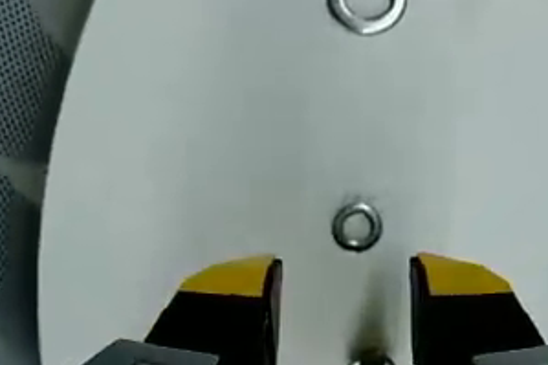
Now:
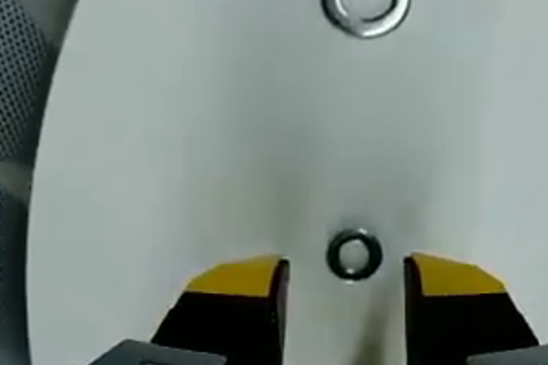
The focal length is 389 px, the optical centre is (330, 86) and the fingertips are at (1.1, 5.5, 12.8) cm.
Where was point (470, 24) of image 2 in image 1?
[460, 25]
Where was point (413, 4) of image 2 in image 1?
[409, 5]
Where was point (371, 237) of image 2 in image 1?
[373, 212]
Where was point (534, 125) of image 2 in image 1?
[518, 118]
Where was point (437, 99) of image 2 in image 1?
[429, 92]
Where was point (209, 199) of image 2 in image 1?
[219, 187]
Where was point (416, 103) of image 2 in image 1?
[411, 95]
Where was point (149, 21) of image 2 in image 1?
[164, 22]
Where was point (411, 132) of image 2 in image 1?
[406, 122]
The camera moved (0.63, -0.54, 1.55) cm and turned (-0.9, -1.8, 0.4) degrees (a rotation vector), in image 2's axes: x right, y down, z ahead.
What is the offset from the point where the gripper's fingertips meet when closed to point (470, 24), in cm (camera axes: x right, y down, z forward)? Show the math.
Same point in image 1: (460, 25)
Lens distortion: small
Corrected for the turn = (460, 25) rotated by (0.9, 1.8, -0.4) degrees = (474, 17)
Parallax in y = 17 - 24 = -7 px, too small to triangulate
Depth: about 14.8 cm
Right of the camera: about 5.6 cm
Down from the camera: about -2.5 cm
Offset = (right, down, depth) - fingertips = (5.6, -2.5, 14.8) - (1.1, 5.5, 12.8) = (4.5, -8.0, 2.0) cm
Between the fingers? no
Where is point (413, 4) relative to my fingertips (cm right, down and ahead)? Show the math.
Same point in image 1: (409, 5)
Lens distortion: small
Corrected for the turn = (409, 5) rotated by (0.9, 1.8, -0.4) degrees = (422, -3)
Parallax in x = 422 - 413 = 9 px, too small to triangulate
Depth: about 15.1 cm
Right of the camera = (x - centre x) * depth / focal length = (413 - 330) * 15.1 / 389 = 3.2 cm
Down from the camera = (y - centre y) * depth / focal length = (4 - 86) * 15.1 / 389 = -3.2 cm
Offset = (right, down, depth) - fingertips = (3.2, -3.2, 15.1) - (1.1, 5.5, 12.8) = (2.1, -8.7, 2.3) cm
Between the fingers? no
